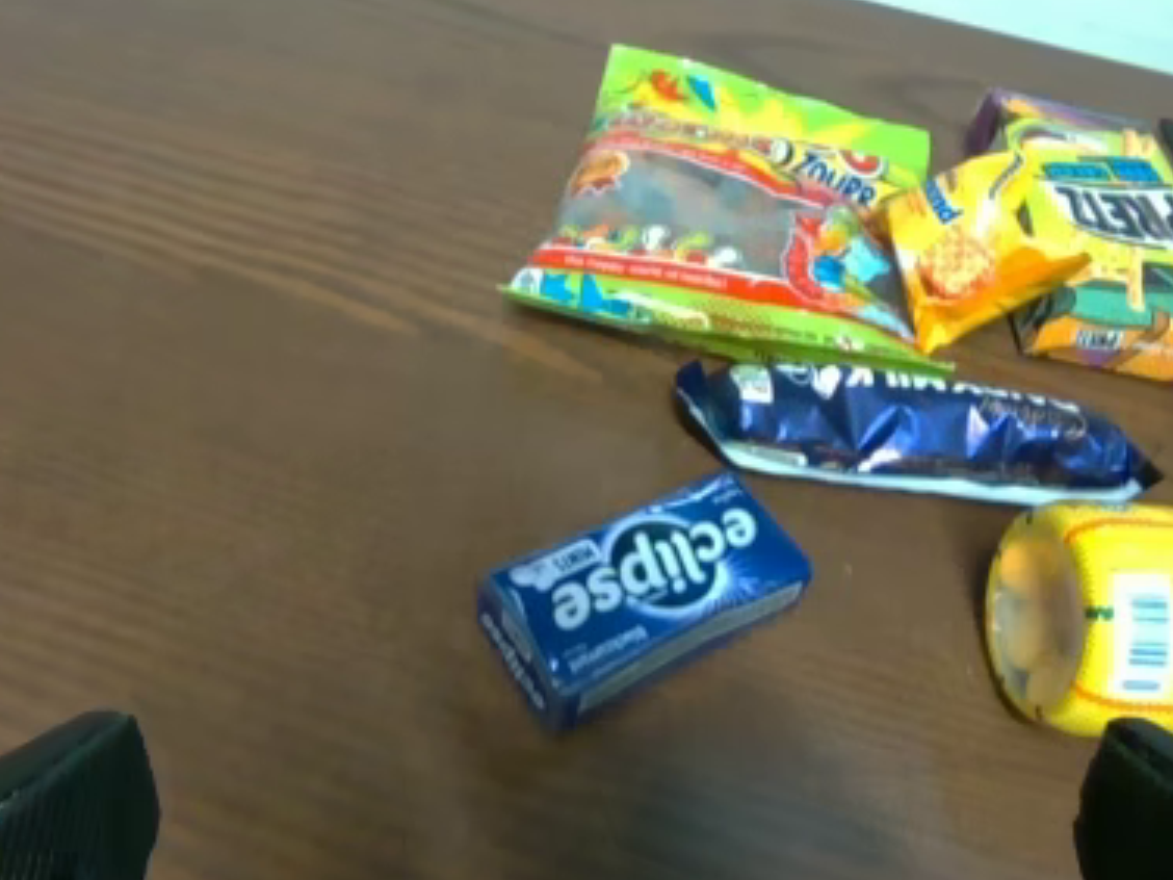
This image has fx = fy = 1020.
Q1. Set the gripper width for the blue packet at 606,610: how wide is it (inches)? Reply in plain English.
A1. Measured across, the blue packet at 606,610 comes to 1.5 in.

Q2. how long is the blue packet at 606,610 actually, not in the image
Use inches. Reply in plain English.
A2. Based on the photo, the length of the blue packet at 606,610 is estimated at 3.1 in.

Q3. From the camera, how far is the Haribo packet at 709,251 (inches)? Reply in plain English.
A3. The Haribo packet at 709,251 lies at roughly 13.3 in from the camera.

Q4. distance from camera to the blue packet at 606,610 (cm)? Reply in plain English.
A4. The camera sees the blue packet at 606,610 at a depth of 24.1 cm.

